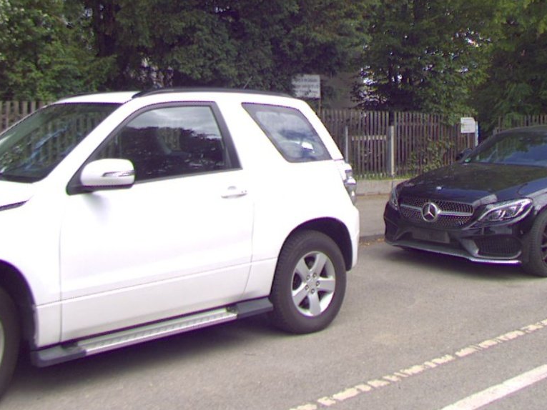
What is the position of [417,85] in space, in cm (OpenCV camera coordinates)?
(279, -224, 1362)

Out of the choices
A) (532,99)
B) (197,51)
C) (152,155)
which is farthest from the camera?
(532,99)

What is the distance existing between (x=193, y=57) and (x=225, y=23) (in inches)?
28.7

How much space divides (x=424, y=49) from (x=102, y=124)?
991cm

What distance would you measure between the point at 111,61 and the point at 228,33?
1762 millimetres

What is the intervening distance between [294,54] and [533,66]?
33.2 ft

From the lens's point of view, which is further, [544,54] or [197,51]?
[544,54]

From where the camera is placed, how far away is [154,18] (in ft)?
32.2

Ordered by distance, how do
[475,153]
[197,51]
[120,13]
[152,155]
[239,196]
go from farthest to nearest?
1. [197,51]
2. [120,13]
3. [475,153]
4. [152,155]
5. [239,196]

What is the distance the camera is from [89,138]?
392 cm

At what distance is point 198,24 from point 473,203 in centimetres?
476

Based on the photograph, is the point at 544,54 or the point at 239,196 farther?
the point at 544,54

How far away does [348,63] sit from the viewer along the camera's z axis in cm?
1297

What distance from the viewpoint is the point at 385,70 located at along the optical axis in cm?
1472

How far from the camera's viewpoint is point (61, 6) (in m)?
9.11

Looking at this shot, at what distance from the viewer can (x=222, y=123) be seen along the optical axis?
475cm

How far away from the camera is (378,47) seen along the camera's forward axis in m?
12.8

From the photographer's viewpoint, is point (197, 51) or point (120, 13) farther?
point (197, 51)

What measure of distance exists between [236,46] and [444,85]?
16.3ft

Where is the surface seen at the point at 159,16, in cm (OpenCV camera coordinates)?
(-162, -255, 977)

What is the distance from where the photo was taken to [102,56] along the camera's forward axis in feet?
38.7

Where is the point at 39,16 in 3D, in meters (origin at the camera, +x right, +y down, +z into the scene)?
(-3.01, -2.32, 8.85)

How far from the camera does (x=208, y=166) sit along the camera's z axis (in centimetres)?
469
